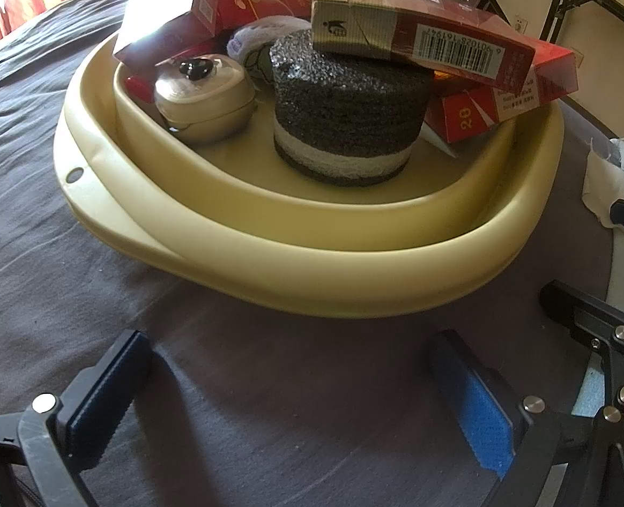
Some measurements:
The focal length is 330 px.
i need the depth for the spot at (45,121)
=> In camera coordinates, the spot at (45,121) has a depth of 18.1 centimetres.
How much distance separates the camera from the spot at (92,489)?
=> The spot at (92,489) appears at a camera distance of 8.1 centimetres.
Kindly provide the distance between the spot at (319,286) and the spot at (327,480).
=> distance from the spot at (319,286) to the spot at (327,480) is roughly 7.6 centimetres
